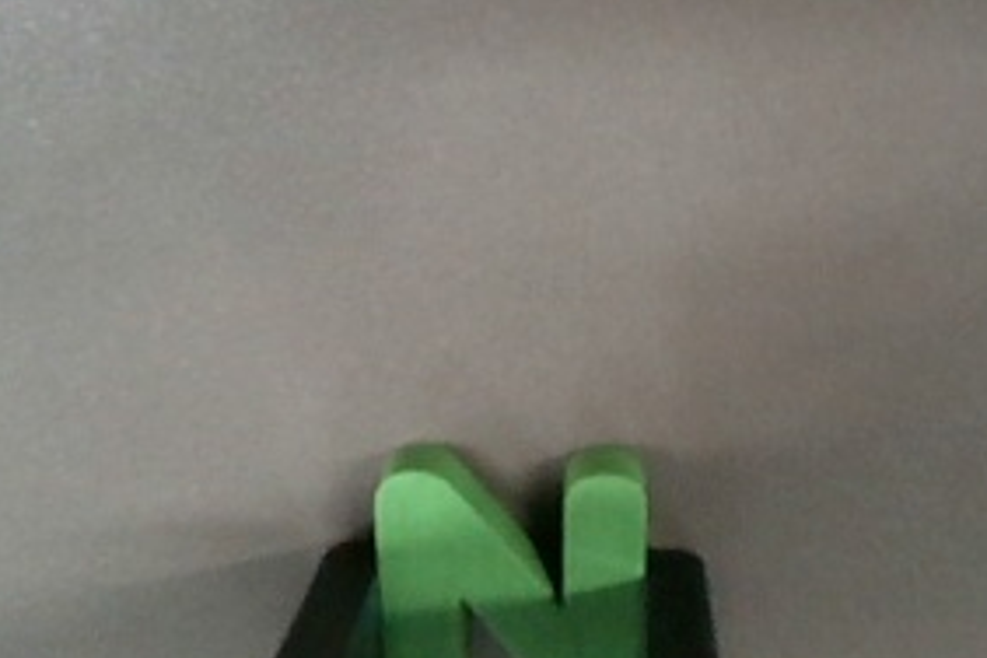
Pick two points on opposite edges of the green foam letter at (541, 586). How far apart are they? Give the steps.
True size ≈ 2.8 cm
Edge pixels: (381, 583), (640, 588)
Size in the image = √((640 − 381)² + (588 − 583)²) = 259 px
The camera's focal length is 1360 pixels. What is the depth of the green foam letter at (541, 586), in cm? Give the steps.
Distance from the camera = focal length × true size / size in the image = 1360 × 2.8 / 259 = 14.7 cm
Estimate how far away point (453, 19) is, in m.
0.143
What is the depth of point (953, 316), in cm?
15.0
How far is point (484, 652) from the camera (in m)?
0.160
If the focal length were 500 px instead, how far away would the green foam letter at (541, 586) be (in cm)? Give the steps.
Distance from the camera = focal length × true size / size in the image = 500 × 2.8 / 259 = 5.4 cm
